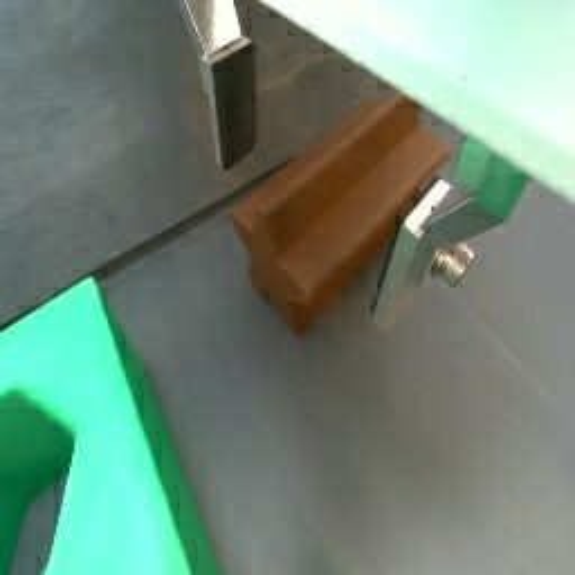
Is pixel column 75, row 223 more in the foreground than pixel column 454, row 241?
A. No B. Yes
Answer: A.
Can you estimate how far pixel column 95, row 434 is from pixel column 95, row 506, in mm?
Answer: 15 millimeters.
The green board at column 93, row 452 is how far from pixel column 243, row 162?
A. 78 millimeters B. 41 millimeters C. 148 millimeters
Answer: C.
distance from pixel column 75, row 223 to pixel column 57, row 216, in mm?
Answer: 8 millimeters.
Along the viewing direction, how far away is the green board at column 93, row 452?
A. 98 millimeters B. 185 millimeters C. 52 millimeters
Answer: A.
